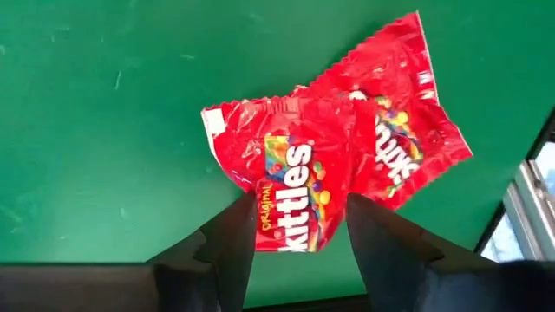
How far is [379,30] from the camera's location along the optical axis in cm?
11.5

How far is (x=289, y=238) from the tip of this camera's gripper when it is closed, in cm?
1.9

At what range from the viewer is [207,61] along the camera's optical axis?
9.9 cm

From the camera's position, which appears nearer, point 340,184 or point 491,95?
point 340,184

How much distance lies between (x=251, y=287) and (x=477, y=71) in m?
0.162

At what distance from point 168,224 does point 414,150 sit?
0.377ft

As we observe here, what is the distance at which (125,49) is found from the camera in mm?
90

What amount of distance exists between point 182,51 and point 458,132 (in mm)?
127

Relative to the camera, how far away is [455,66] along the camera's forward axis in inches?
5.28

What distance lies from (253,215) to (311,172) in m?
0.032

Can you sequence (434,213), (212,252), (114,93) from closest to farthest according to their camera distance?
1. (212,252)
2. (114,93)
3. (434,213)

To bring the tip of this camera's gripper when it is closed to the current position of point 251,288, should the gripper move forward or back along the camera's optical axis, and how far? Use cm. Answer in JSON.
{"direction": "forward", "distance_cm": 4.2}

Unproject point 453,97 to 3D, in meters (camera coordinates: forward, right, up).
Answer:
(0.141, 0.088, 0.031)

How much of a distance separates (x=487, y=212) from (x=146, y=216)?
21.4 centimetres

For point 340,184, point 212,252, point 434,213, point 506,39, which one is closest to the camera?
point 212,252

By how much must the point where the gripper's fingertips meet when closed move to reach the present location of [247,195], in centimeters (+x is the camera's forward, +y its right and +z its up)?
(-0.7, -2.2, 0.6)

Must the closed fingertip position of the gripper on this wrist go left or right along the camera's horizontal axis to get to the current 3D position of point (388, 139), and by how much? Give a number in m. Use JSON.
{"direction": "right", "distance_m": 0.037}

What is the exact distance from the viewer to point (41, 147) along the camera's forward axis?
0.094 metres

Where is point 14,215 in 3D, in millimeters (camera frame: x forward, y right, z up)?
(100, -96, -21)

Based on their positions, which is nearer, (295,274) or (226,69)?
(226,69)

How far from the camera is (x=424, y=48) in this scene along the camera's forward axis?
108mm

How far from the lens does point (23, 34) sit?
0.081 m

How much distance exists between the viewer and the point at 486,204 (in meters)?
0.189

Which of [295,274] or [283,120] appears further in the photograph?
[295,274]

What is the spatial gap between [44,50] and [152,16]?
0.033 m

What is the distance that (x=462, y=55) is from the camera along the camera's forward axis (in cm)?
13.3

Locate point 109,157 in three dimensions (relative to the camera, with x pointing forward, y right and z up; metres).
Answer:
(0.102, -0.062, 0.000)
